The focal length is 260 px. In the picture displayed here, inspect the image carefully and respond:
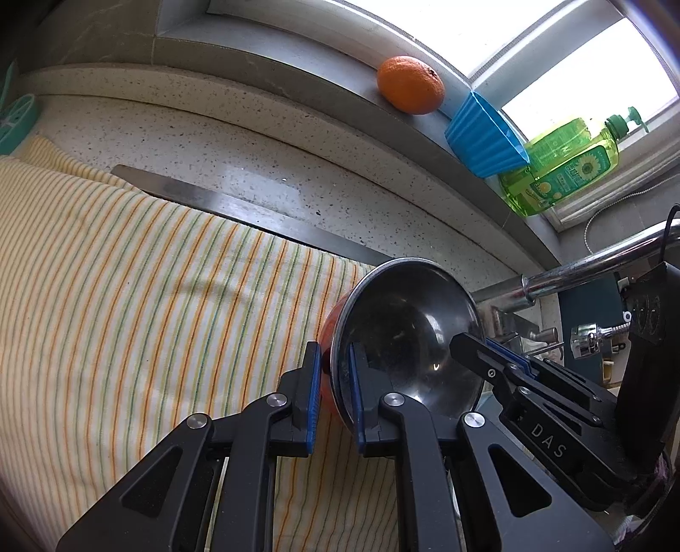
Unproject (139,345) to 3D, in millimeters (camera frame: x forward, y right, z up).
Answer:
(116, -113, -36)

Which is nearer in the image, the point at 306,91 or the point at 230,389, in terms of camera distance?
the point at 230,389

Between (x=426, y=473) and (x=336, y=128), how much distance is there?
0.273 meters

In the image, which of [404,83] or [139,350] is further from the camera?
[404,83]

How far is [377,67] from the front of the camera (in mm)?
247

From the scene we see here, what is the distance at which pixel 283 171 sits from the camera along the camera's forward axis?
0.790 ft

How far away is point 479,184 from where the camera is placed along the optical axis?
28.0 centimetres

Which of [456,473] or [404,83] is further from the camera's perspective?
[404,83]

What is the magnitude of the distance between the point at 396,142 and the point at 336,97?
0.082m

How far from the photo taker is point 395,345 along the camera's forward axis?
0.164 m

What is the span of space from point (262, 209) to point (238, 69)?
0.494 ft

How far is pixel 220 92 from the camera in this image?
0.190 meters

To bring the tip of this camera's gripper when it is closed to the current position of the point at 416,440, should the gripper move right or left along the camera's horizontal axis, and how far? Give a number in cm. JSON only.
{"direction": "right", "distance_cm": 2.2}

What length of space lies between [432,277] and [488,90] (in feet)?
1.053

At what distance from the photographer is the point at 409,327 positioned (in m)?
0.167

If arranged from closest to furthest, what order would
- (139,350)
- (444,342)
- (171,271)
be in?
(139,350), (171,271), (444,342)

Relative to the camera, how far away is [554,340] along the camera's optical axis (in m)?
0.345

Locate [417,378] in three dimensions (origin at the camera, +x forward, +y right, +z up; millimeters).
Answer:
(164, 56, -66)

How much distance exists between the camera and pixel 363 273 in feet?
0.669

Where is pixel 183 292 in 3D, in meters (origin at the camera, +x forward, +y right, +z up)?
(0.139, -0.091, -0.006)

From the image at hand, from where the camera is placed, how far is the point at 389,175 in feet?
0.919

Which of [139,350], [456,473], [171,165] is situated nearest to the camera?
[456,473]

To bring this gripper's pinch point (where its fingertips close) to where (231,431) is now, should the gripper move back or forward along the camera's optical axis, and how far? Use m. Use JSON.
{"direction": "back", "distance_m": 0.065}

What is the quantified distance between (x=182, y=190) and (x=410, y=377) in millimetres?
231

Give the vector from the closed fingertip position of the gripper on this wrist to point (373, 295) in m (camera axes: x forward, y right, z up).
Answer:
(0.022, 0.022, 0.027)

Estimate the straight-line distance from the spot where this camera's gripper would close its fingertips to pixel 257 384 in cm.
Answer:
5.3

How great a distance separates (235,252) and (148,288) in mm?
62
